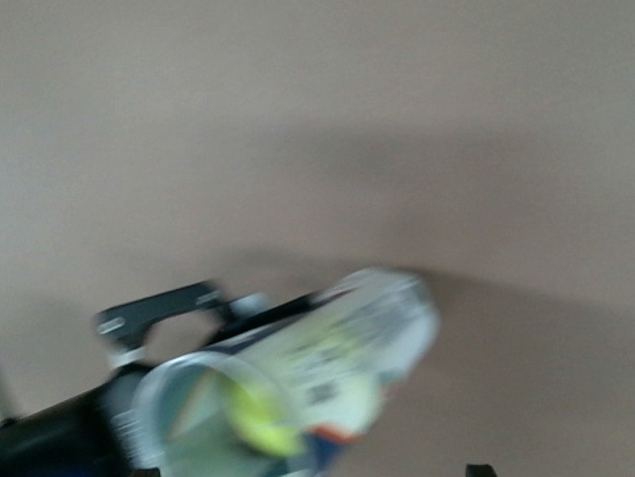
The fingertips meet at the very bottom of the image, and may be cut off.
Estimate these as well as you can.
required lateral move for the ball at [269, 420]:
left
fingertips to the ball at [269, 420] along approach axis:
5 centimetres
